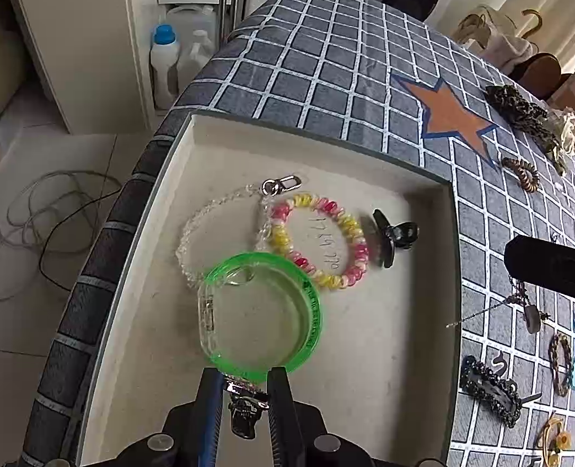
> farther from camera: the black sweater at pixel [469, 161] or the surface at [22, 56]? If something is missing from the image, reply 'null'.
null
> What's the depth of the surface at [154, 230] in this frame (meters)? Number only.
0.208
> Tell me which of the surface at [531, 318] and the surface at [214, 435] sits nearer to the lens.
surface at [214, 435]
